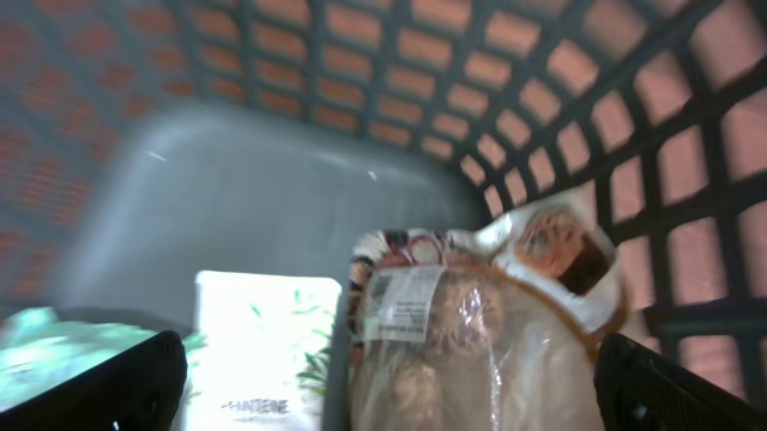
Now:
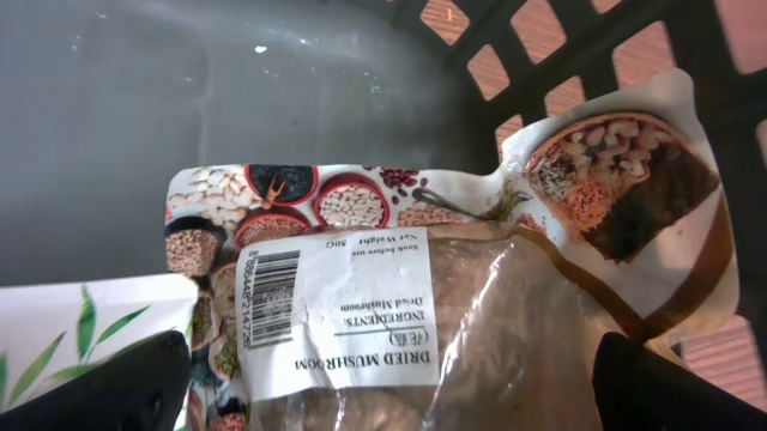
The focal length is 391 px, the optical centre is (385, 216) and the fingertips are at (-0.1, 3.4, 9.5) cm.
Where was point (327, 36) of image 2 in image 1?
[408, 172]
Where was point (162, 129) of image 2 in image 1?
[321, 210]
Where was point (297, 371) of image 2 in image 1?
[379, 329]
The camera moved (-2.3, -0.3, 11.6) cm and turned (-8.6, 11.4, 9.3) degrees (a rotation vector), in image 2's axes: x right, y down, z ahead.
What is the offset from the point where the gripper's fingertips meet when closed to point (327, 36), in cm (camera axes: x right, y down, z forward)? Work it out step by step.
Match in image 1: (408, 172)
Lens distortion: small
Without the rotation = (408, 172) rotated by (8.6, -11.4, -9.3) degrees = (317, 114)
Parallax in y = 114 - 36 = 78 px
Pixels from centre = 114 - 216 = -102 px
Depth = (focal length * move down - pixels from centre * move ahead) / parallax = (391 * (-0.3) - (-102) * 11.6) / 78 = (-117.3 - (-1183.2)) / 78 = 1065.9 / 78 = 13.7 cm
Right of the camera = (x - centre x) * depth / focal length = (327 - 385) * 13.7 / 391 = -2.0 cm
Down from the camera = (y - centre y) * depth / focal length = (36 - 216) * 13.7 / 391 = -6.3 cm
Offset = (right, down, depth) - fingertips = (-2.0, -6.3, 13.7) - (-0.1, 3.4, 9.5) = (-1.9, -9.7, 4.2) cm
Between the fingers? no
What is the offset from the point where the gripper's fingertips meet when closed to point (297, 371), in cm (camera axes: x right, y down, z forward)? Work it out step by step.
Match in image 1: (379, 329)
Lens distortion: small
Without the rotation = (379, 329) rotated by (8.6, -11.4, -9.3) degrees = (315, 275)
Parallax in y = 275 - 371 = -96 px
Pixels from centre = 275 - 216 = 59 px
Depth = (focal length * move down - pixels from centre * move ahead) / parallax = (391 * (-0.3) - 59 * 11.6) / (-96) = (-117.3 - 684.4) / (-96) = -801.7 / (-96) = 8.4 cm
Right of the camera = (x - centre x) * depth / focal length = (297 - 385) * 8.4 / 391 = -1.9 cm
Down from the camera = (y - centre y) * depth / focal length = (371 - 216) * 8.4 / 391 = 3.3 cm
Offset = (right, down, depth) - fingertips = (-1.9, 3.3, 8.4) - (-0.1, 3.4, 9.5) = (-1.8, -0.1, -1.1) cm
Between the fingers? yes
